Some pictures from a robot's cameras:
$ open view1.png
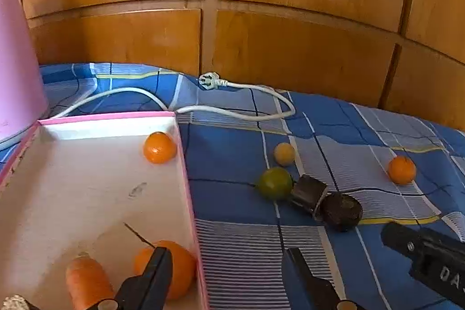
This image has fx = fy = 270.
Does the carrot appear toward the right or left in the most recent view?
left
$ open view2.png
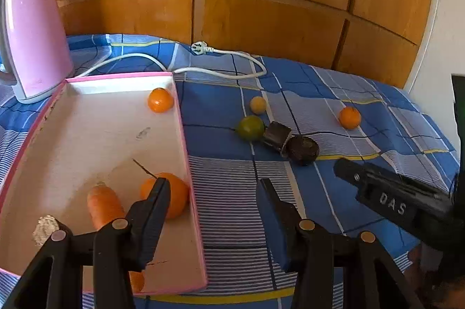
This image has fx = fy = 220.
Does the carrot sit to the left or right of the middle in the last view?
left
